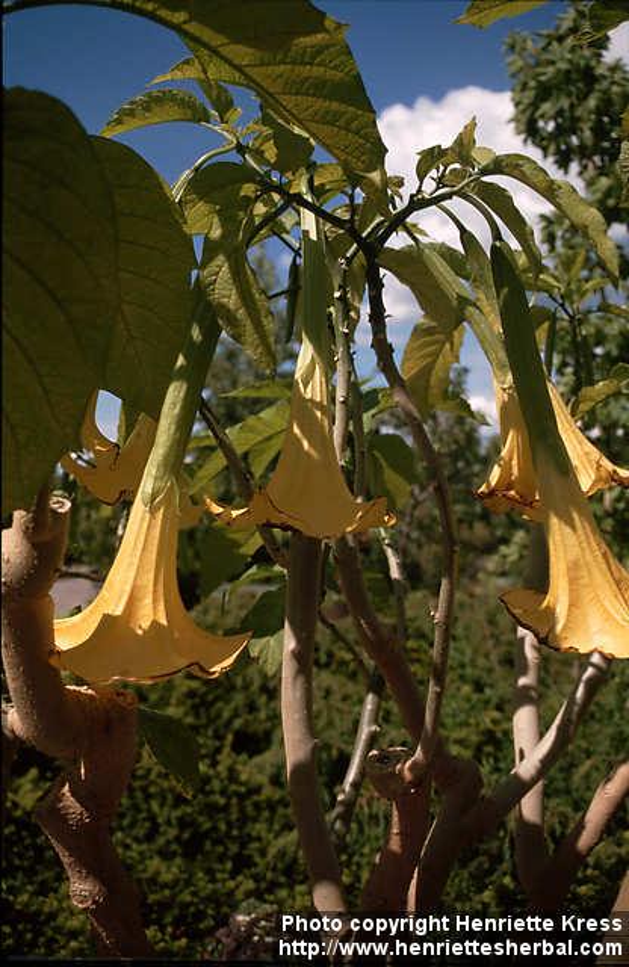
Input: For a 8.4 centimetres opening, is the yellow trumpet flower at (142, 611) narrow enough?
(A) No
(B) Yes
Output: A
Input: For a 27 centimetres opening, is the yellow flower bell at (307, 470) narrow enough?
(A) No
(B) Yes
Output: B
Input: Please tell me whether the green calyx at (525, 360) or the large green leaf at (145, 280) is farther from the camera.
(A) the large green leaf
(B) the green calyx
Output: B
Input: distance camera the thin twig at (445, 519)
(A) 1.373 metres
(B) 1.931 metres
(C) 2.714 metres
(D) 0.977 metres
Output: D
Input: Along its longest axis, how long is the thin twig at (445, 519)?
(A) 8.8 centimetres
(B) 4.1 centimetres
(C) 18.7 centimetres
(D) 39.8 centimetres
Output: D
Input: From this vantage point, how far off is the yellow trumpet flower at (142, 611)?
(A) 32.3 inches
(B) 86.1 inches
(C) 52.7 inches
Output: A
